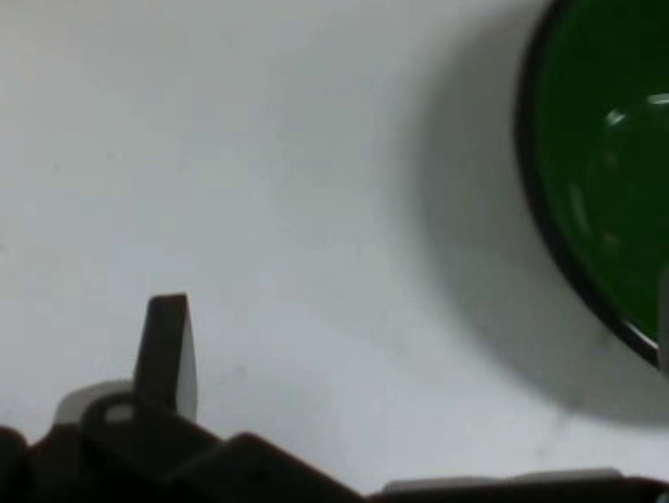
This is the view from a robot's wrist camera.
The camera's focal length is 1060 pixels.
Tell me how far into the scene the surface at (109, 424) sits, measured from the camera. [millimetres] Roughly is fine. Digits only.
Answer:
131
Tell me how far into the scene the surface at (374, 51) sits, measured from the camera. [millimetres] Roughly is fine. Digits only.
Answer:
356
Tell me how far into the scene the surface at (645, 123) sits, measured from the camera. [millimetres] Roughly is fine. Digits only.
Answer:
357
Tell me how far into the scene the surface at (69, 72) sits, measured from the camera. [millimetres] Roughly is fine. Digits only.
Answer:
336
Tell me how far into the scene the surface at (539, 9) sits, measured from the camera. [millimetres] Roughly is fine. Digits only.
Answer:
368
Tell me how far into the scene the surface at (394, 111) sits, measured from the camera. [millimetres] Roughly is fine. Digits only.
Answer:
351
